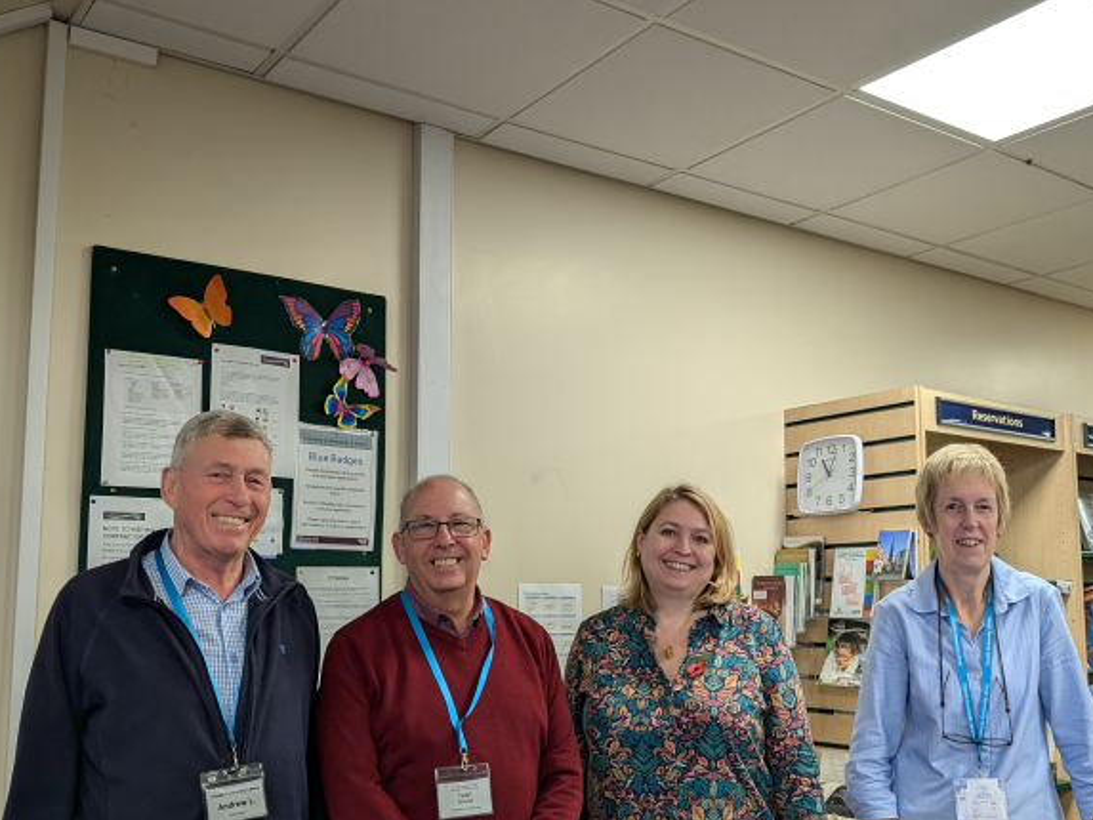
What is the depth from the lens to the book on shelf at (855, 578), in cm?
356.1
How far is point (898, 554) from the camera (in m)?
3.418
